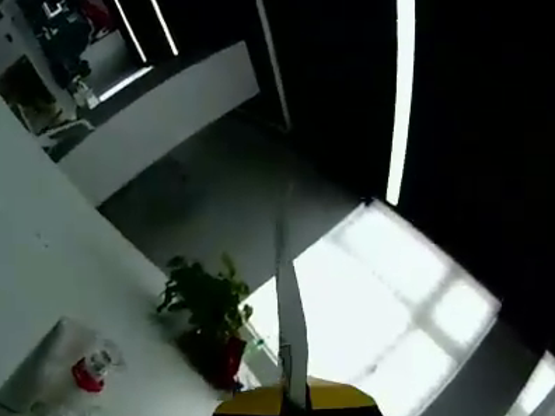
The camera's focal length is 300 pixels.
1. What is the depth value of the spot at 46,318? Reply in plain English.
The spot at 46,318 appears at a camera distance of 370 mm.
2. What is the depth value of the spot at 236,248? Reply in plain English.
The spot at 236,248 appears at a camera distance of 2889 mm.
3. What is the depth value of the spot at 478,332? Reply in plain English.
The spot at 478,332 appears at a camera distance of 1995 mm.
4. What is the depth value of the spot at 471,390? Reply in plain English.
The spot at 471,390 appears at a camera distance of 1681 mm.
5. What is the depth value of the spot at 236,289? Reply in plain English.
The spot at 236,289 appears at a camera distance of 1142 mm.
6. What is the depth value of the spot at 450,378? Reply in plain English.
The spot at 450,378 appears at a camera distance of 1795 mm.
